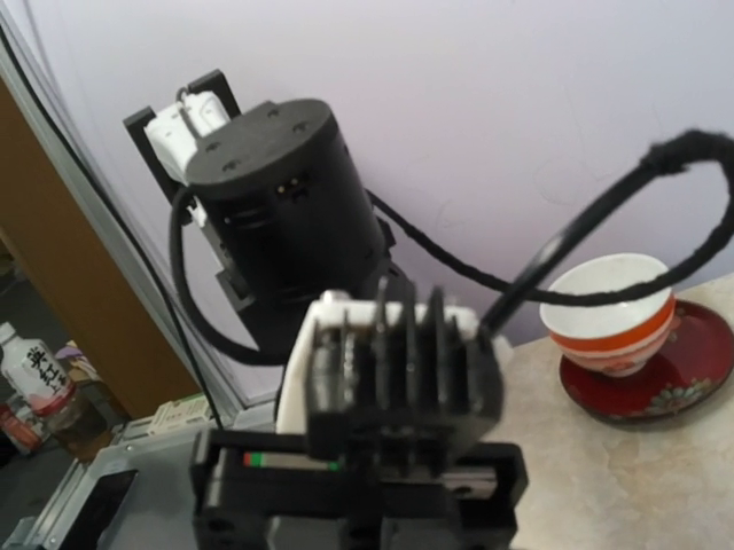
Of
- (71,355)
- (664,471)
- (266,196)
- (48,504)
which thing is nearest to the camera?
(266,196)

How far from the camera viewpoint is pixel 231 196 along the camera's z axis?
0.591 feet

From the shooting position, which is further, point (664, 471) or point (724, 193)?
point (724, 193)

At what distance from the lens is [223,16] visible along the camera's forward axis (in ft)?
1.735

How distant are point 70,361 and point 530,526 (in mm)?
2560

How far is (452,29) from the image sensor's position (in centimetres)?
51.7

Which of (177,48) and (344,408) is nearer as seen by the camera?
(344,408)

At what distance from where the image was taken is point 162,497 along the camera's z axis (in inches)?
25.26

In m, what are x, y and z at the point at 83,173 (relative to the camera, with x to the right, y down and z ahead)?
(-0.296, -0.109, 0.583)

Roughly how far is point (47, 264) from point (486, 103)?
122.2cm

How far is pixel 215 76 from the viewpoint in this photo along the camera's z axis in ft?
1.456

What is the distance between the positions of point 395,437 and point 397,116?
1.621 feet

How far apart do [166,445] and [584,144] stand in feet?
2.048

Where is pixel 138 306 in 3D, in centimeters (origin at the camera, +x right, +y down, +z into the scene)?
(-55.4, 7.7, 139.9)

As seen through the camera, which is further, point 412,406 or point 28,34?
point 28,34

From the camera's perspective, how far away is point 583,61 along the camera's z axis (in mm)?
517

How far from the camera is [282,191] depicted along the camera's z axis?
0.182 meters

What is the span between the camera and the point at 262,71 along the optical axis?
55.4cm

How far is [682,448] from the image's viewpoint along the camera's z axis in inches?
16.22

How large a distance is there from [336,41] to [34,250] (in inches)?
44.83

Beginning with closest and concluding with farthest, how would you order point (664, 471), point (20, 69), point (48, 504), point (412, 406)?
1. point (412, 406)
2. point (664, 471)
3. point (20, 69)
4. point (48, 504)

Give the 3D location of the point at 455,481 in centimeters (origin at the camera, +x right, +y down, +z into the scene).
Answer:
(2.8, 6.1, 16.6)

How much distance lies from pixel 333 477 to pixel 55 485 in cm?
273.7
